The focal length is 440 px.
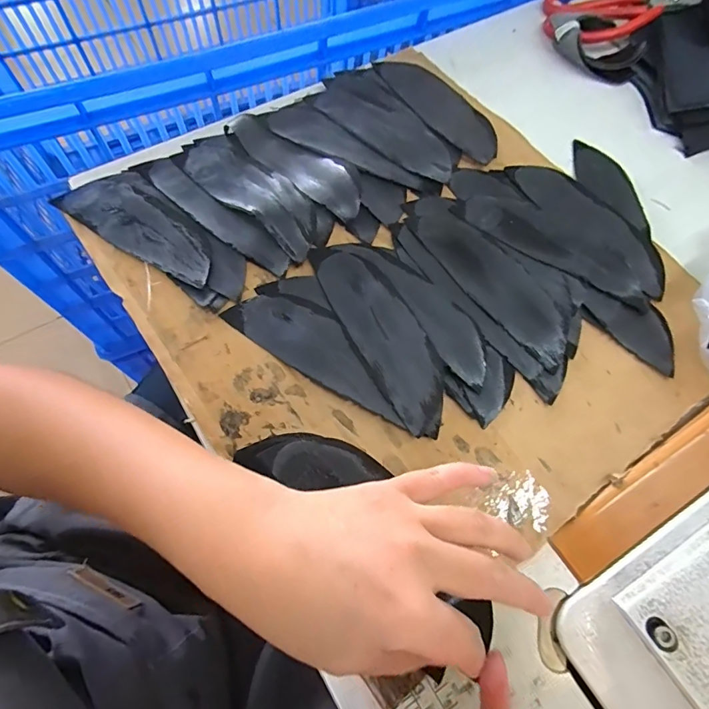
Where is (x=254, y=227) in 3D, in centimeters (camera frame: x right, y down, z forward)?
(-7.5, -9.5, 33.0)

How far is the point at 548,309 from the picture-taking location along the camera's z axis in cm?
31.5

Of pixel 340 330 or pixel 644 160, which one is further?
pixel 644 160

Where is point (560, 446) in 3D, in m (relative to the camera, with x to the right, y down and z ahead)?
(0.133, 0.059, 0.284)

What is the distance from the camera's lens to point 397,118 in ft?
1.268

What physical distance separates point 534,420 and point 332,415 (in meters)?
0.132

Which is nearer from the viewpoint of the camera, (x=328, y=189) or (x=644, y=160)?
(x=328, y=189)

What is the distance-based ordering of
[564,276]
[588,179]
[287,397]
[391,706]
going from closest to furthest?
[391,706]
[287,397]
[564,276]
[588,179]

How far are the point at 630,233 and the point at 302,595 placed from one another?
0.349 metres

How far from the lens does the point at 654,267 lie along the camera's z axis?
333 millimetres

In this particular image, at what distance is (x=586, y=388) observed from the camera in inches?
11.73

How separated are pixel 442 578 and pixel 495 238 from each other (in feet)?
0.836

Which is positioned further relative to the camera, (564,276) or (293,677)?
(293,677)

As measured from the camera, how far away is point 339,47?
0.432 m

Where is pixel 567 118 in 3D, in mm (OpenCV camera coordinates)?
(198, -219, 410)

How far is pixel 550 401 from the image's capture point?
0.294 m

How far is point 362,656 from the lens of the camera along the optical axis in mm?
174

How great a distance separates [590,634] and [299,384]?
22.2 centimetres

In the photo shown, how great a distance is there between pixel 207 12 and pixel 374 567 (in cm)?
92.9

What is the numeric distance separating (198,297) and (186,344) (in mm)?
36

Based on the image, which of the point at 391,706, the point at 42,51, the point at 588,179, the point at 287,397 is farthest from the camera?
the point at 42,51

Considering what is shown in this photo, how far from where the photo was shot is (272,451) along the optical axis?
249 millimetres

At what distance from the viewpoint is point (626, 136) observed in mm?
407
